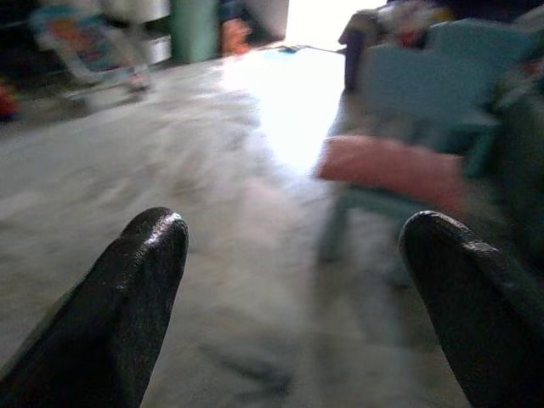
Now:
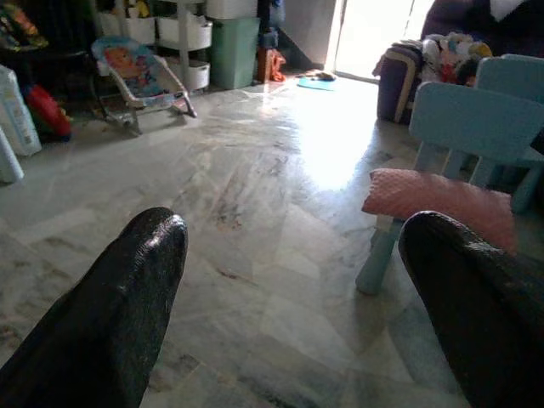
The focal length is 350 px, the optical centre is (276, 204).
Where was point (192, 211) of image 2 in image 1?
[149, 189]
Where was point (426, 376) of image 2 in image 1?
[379, 332]
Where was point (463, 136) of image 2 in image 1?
[411, 100]
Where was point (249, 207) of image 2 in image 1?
[208, 183]
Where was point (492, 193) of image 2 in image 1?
[441, 155]
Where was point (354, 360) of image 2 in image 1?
[311, 323]
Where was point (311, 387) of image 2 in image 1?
[269, 351]
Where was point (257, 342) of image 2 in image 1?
[216, 313]
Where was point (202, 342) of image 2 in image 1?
hidden
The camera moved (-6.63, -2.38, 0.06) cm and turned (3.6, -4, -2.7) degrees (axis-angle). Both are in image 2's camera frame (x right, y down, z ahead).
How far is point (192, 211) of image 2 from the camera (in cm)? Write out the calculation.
Same point in image 1: (149, 189)
Lens distortion: small
Without the rotation = (149, 189) rotated by (-3.6, 4, 2.7) degrees = (176, 206)
Shift in x = 176 - 192 = -16 px
Pixels from centre = 176 - 276 = -100 px
Depth = (focal length * move right - pixels from centre * move ahead) / shift = (350 * (-6.63) - (-100) * 0.06) / (-16) = (-2320.5 - (-6)) / (-16) = -2314.5 / (-16) = 144.7 cm
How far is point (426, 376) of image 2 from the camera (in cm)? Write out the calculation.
Same point in image 1: (379, 332)
Lens distortion: small
Without the rotation = (379, 332) rotated by (-3.6, 4, 2.7) degrees = (402, 366)
Shift in x = 402 - 426 = -24 px
Pixels from centre = 402 - 276 = 126 px
Depth = (focal length * move right - pixels from centre * move ahead) / shift = (350 * (-6.63) - 126 * 0.06) / (-24) = (-2320.5 - 7.56) / (-24) = -2328.06 / (-24) = 97.0 cm
